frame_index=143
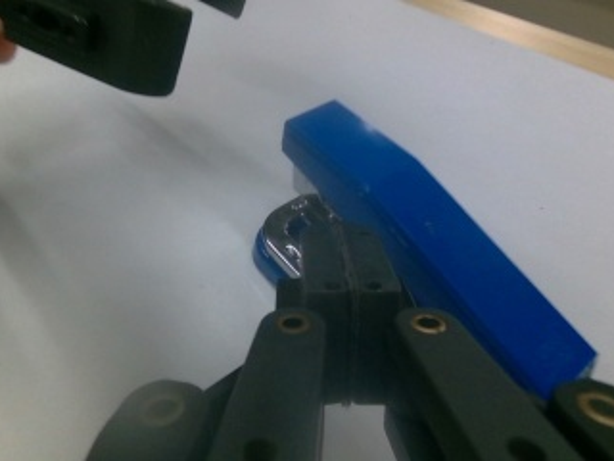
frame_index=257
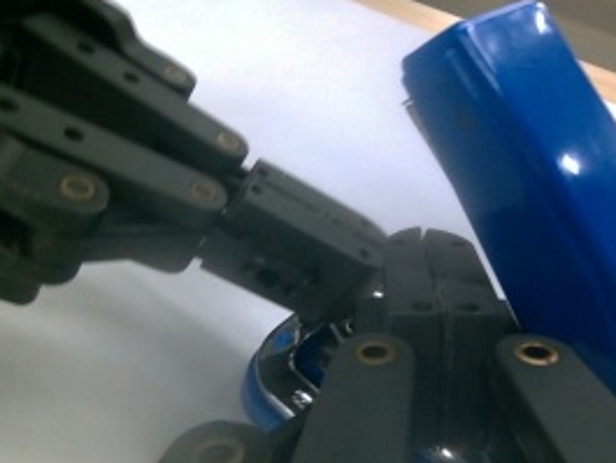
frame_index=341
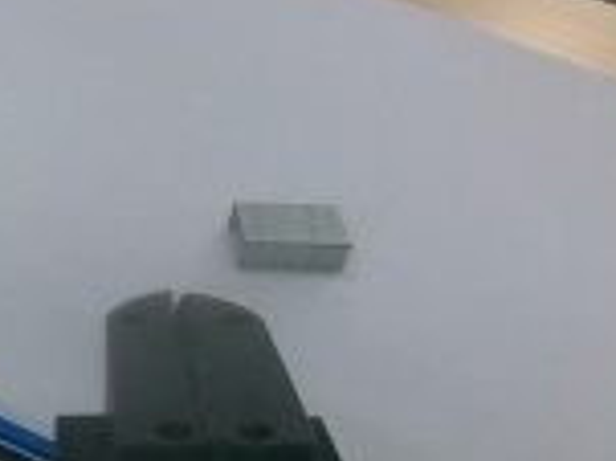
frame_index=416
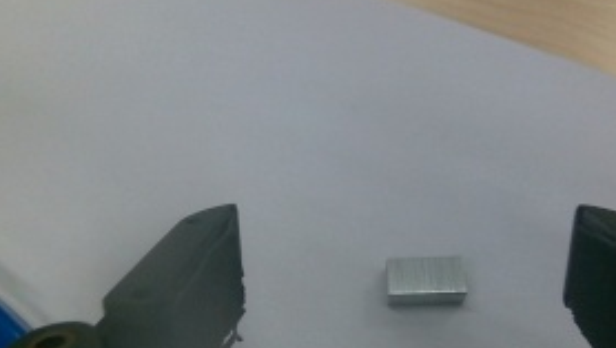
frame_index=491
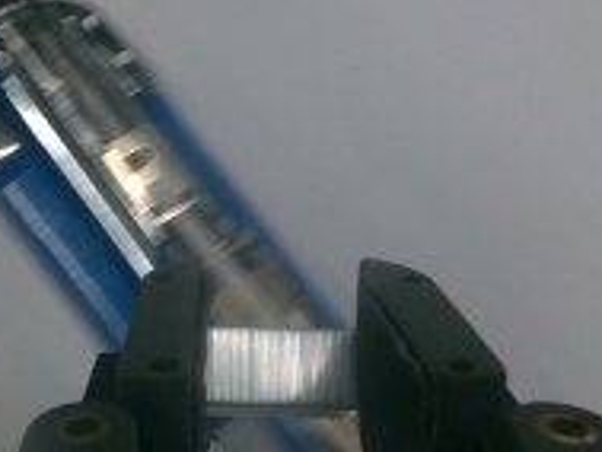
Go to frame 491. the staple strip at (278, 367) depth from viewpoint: 8.8 centimetres
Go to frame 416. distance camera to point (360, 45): 22.4 centimetres
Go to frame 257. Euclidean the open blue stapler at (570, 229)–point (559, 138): 1.3 centimetres
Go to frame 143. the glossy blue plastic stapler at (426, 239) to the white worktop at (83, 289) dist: 13.1 centimetres
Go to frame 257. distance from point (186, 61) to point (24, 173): 23.4 centimetres
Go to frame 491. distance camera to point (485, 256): 20.4 centimetres
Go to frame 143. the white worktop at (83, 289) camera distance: 16.1 centimetres
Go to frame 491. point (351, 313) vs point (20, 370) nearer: point (20, 370)
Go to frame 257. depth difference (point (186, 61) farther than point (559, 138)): 23.4 centimetres
